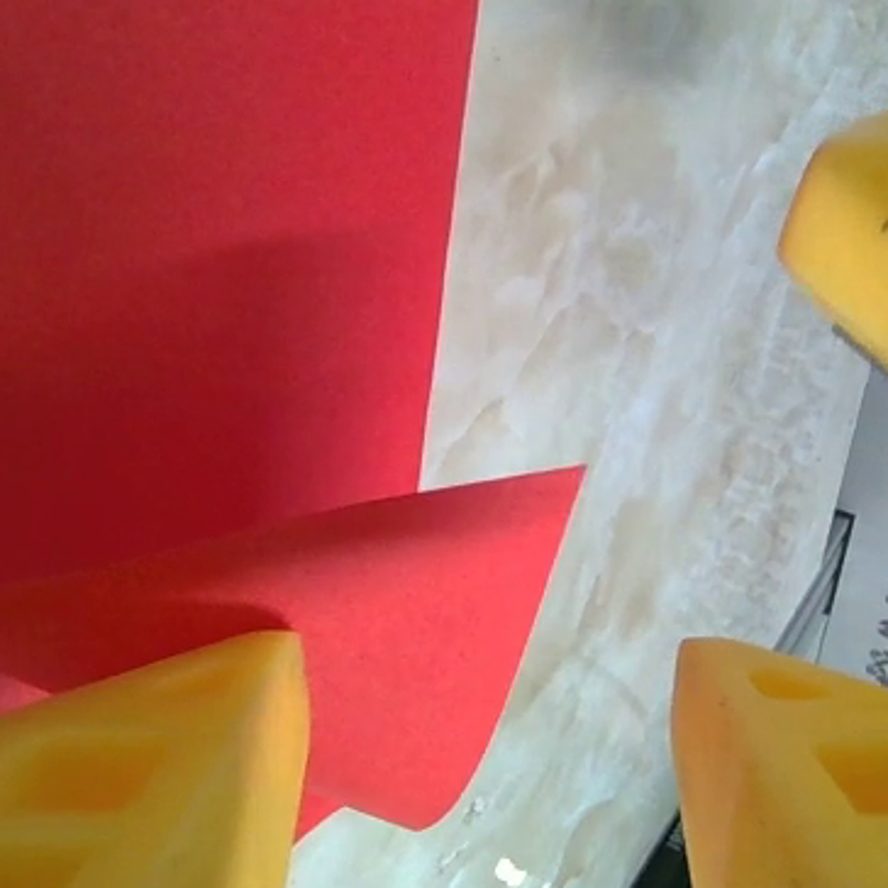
how far to strafe and how far to raise or lower to aim at the paper at column 428, row 594
Tell me briefly.

Move 0.7cm left and 0.2cm up.

How far away along the pointing direction is the paper at column 428, row 594 from the gripper fingertips? Tell me briefly.

1.1cm forward.

